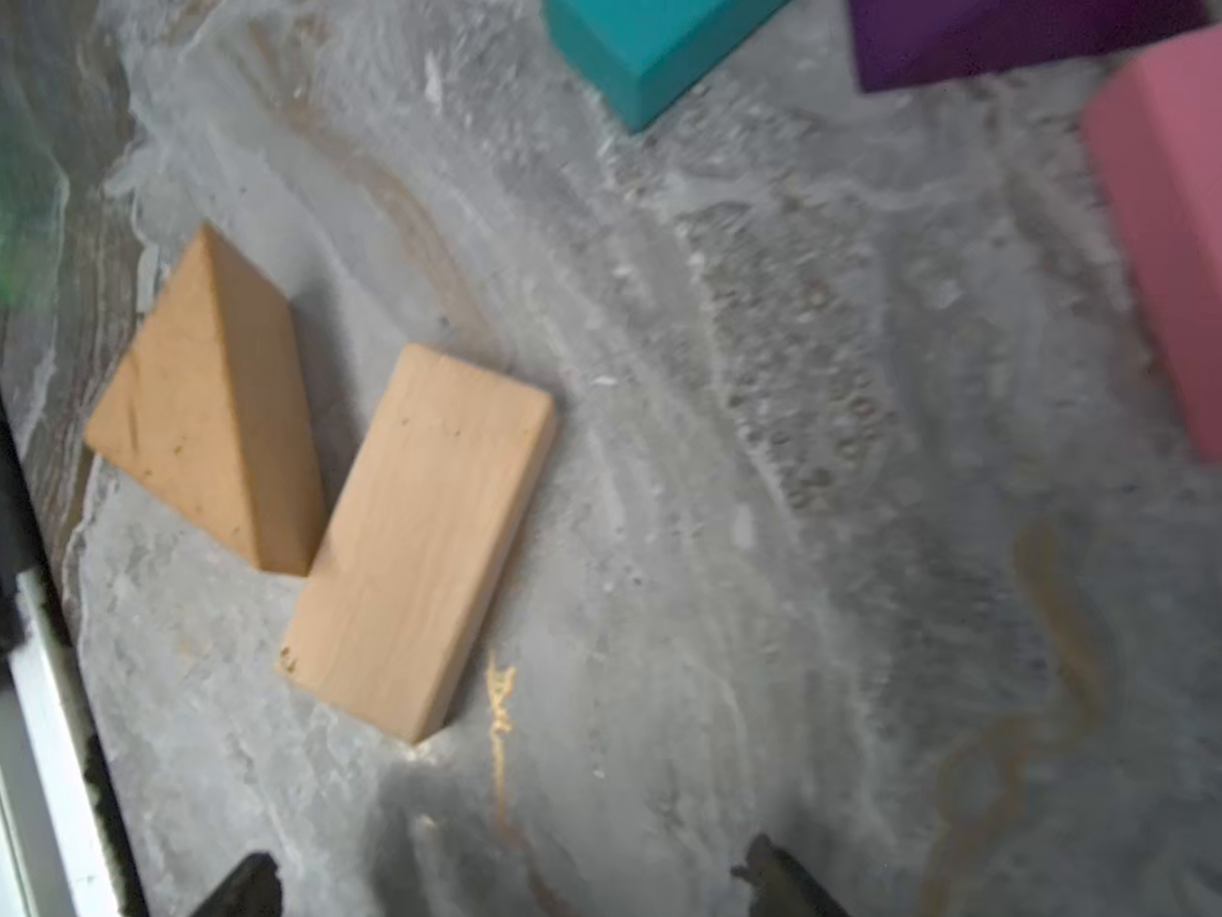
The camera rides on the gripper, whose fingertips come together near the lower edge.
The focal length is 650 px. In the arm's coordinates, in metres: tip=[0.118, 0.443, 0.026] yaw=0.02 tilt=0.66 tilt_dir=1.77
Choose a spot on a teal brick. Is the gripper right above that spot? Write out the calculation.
Teal brick: pixel (648, 15)
Where the gripper would land: (537, 856)
Gap right in the picture ≈ 0.022 m
Gap up in the picture ≈ 0.138 m
Picture right, in the arm's axes = (cos(yaw), sin(yaw)) = (cos(0.02), sin(0.02)) = (1.000, 0.020)
Picture up, in the arm's axes = (-sin(yaw), cos(yaw)) = (-0.020, 1.000)
Move = gap right × picture right + gap up × picture up = 0.022 × (1.000, 0.020) + 0.138 × (-0.020, 1.000) = (0.019, 0.138) m
Goal = tip + move = (0.118, 0.443) + (0.019, 0.138) = (0.137, 0.581) m
Distance to move = √(0.019² + 0.138²) = 0.139 m
Lined up (within 0.02 m)? 0.139 ≥ 0.02, so no
